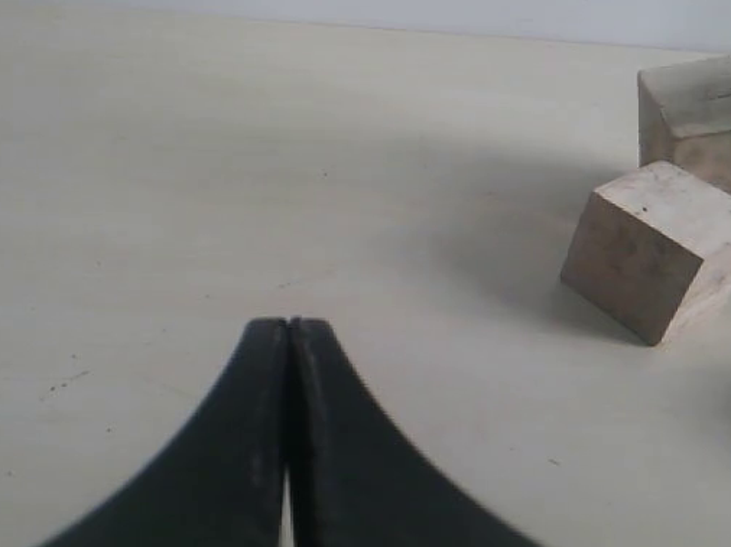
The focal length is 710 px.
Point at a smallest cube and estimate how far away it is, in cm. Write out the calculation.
Location: (660, 250)
Opposite edges: (583, 211), (730, 292)
Size in pixels = √((730 - 583)² + (292 - 211)²) = 168 px
Real size ≈ 8.3 cm
Depth = focal length × real size / size in pixels = 710 × 8.3 / 168 = 35.1 cm
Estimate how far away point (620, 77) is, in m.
0.590
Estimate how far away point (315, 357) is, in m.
0.100
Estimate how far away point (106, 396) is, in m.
0.319
